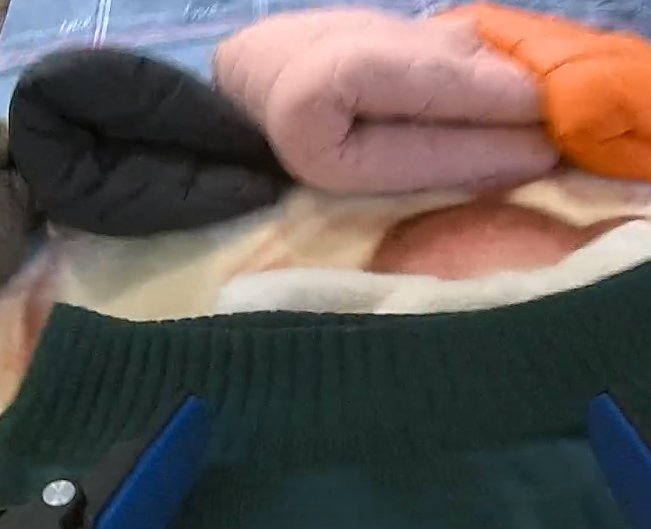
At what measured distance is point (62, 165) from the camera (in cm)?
24.1

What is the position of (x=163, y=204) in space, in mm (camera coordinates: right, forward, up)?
(-97, 274, 35)

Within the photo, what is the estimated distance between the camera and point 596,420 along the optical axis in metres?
0.10

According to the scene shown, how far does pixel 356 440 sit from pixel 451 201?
21.1cm

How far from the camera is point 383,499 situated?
0.12 m

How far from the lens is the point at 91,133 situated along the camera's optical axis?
10.13 inches

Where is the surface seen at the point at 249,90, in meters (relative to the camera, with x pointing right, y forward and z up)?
(-0.057, 0.330, 0.125)

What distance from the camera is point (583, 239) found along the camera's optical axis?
0.28 meters

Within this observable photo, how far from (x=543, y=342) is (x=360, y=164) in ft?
0.57

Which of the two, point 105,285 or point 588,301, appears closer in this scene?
point 588,301

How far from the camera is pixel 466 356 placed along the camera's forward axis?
0.509 feet

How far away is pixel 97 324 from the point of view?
165mm

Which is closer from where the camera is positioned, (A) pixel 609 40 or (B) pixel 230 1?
(A) pixel 609 40

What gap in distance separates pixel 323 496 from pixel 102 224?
211mm

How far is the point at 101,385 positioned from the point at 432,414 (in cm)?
11.0

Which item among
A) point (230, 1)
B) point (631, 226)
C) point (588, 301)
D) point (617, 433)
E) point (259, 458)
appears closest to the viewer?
point (617, 433)

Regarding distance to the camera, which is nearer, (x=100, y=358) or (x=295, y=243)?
(x=100, y=358)

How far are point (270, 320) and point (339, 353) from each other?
0.03 metres

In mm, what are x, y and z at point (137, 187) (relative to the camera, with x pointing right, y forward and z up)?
(-112, 267, 45)

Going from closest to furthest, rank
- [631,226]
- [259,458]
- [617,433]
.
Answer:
[617,433], [259,458], [631,226]

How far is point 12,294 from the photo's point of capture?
0.27 meters

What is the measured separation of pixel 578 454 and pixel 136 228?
0.840ft

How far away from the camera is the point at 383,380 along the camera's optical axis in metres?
0.15
